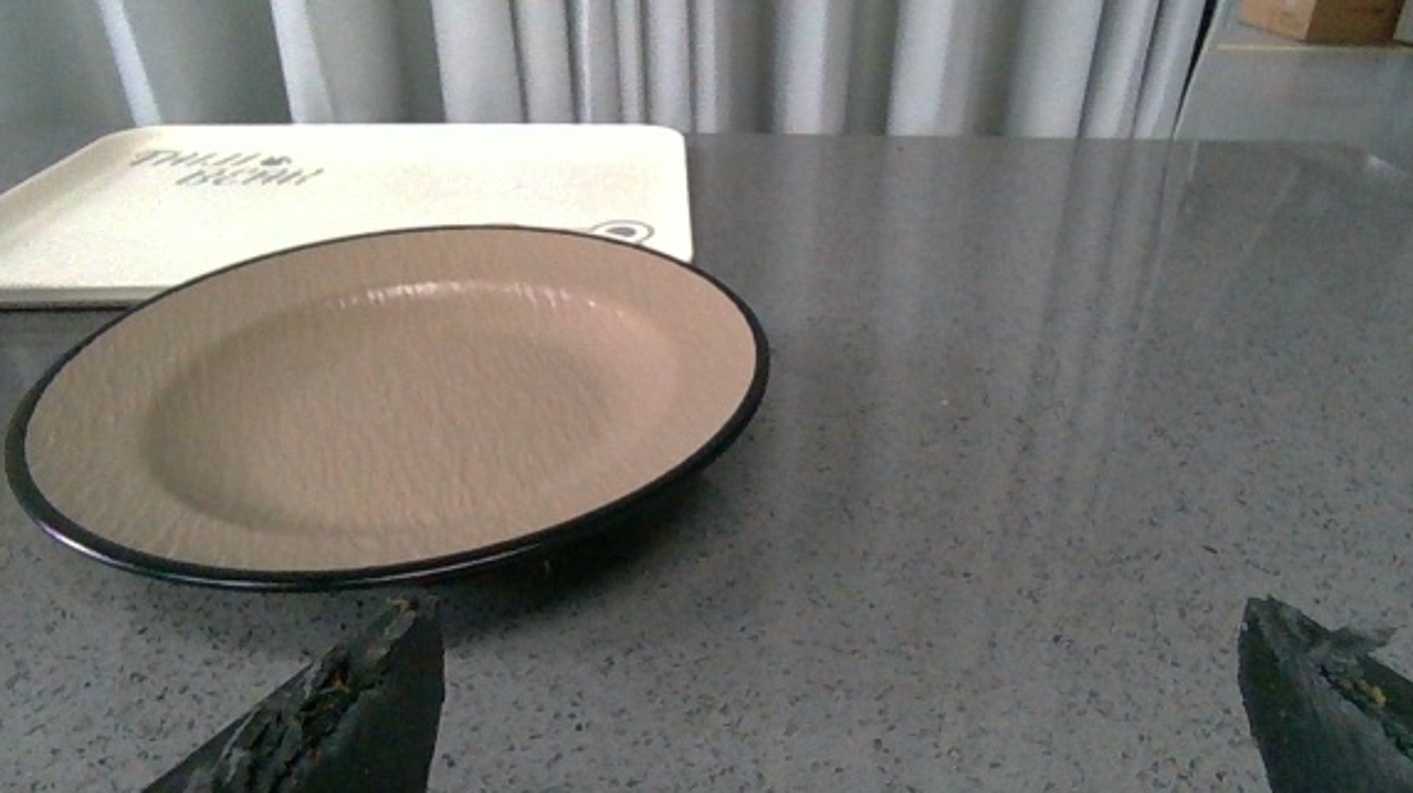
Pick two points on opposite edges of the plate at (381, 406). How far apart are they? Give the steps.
Physical span: about 20.8 cm
Opposite edges: (8, 455), (766, 360)
Span in the image = sqrt((766 - 8)^2 + (455 - 360)^2) = 764 px
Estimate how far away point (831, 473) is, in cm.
34.4
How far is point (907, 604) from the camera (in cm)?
28.6
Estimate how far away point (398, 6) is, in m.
0.703
